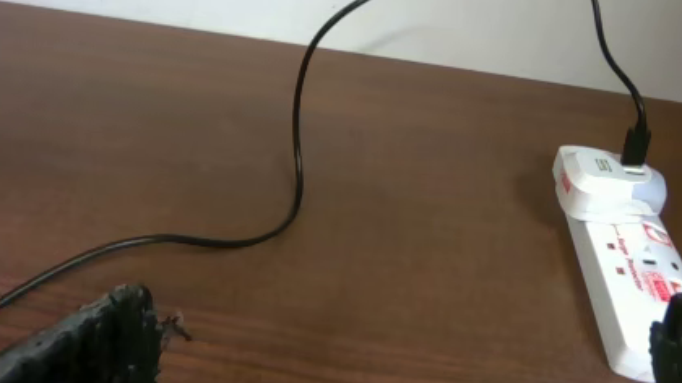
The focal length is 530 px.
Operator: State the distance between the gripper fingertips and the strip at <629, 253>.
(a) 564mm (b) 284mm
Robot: b
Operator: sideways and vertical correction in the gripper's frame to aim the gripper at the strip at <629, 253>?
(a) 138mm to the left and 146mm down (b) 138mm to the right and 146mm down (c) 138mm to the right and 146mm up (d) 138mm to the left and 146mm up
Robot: b
